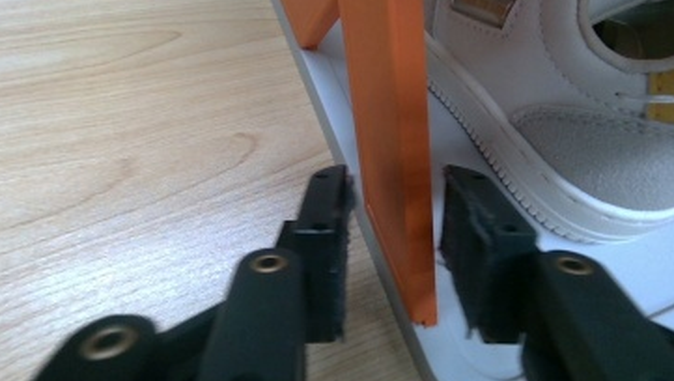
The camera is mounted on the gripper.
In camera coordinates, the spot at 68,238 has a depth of 0.12m.
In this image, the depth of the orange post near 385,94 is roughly 0.08m.
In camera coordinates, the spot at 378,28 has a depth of 0.08m.
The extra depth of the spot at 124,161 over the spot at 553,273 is 0.07m.
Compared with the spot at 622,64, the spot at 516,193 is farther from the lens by 0.04m.
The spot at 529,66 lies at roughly 0.11m from the camera.
